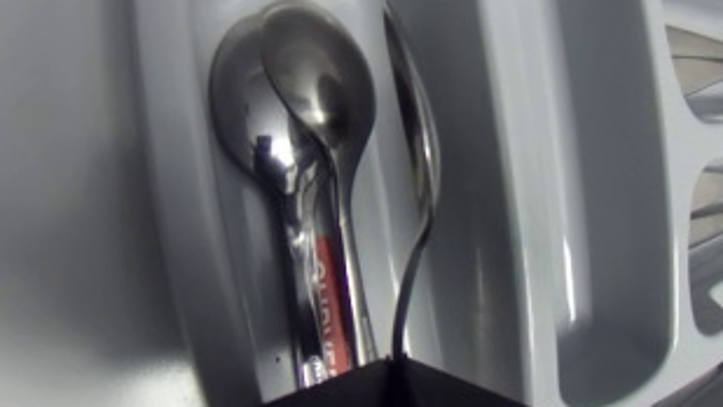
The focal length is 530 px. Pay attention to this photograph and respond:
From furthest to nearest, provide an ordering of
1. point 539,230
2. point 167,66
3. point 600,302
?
point 600,302
point 539,230
point 167,66

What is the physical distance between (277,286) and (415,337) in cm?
4.0

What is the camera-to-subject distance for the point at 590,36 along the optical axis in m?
0.13

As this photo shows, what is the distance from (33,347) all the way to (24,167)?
1.63 inches

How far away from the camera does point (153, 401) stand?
0.12 meters

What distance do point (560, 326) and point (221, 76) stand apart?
0.384 ft

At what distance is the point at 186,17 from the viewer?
87 mm

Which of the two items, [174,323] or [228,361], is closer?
[228,361]

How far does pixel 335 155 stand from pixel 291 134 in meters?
0.01

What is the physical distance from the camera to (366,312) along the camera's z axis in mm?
124

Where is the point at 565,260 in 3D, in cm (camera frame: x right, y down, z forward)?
(6.0, 1.7, 14.9)

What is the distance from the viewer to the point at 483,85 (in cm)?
10.7

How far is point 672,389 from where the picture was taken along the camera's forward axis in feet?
0.42

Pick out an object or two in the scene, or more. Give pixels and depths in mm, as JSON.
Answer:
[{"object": "spoon", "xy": [412, 113], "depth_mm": 122}, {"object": "drawer organizer", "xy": [174, 115], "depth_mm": 88}]

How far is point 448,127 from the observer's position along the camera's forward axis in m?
0.12

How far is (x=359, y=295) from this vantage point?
12.1 cm

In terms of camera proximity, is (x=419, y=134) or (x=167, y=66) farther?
(x=419, y=134)

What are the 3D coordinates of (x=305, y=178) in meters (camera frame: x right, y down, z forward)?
(-0.012, -0.005, 0.114)
